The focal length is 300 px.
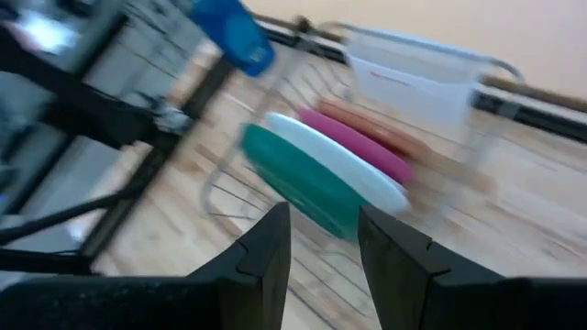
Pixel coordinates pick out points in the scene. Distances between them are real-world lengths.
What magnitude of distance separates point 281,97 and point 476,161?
407mm

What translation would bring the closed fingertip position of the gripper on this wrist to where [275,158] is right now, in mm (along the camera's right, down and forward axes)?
(-33, -28, 206)

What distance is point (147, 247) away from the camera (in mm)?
677

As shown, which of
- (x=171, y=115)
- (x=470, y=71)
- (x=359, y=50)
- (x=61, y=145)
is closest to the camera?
(x=470, y=71)

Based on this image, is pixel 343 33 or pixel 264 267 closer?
pixel 264 267

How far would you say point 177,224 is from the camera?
0.664 m

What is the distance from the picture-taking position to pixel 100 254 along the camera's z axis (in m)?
0.733

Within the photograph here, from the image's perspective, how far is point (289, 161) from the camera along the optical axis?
0.306 meters

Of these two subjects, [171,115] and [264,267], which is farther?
[171,115]

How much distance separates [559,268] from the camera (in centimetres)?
37.0

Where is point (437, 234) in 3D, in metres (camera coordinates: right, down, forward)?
(0.210, 0.100, 0.440)

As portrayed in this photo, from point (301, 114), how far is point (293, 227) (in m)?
0.234

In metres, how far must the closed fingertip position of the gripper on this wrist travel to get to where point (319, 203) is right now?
0.202

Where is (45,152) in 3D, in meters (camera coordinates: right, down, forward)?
(-0.747, -0.043, 0.870)

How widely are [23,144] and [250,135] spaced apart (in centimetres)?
98.8

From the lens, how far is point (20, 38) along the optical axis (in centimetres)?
47.1

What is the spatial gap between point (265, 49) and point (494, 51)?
1.503 ft

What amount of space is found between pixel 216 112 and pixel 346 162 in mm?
519

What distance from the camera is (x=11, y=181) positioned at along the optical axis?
86.3 centimetres

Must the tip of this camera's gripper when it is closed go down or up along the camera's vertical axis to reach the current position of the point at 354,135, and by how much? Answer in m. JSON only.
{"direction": "up", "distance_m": 0.056}

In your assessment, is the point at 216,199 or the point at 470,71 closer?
the point at 470,71

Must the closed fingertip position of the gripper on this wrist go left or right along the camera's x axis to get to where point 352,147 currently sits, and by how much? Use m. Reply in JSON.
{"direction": "right", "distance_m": 0.055}

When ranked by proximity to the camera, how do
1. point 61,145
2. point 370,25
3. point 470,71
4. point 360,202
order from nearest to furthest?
1. point 360,202
2. point 470,71
3. point 370,25
4. point 61,145

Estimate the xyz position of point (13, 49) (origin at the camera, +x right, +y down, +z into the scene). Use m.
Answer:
(-0.449, -0.187, 0.466)

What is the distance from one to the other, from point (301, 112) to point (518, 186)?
328 mm

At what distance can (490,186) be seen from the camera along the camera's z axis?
1.421ft

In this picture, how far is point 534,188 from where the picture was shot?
410 millimetres
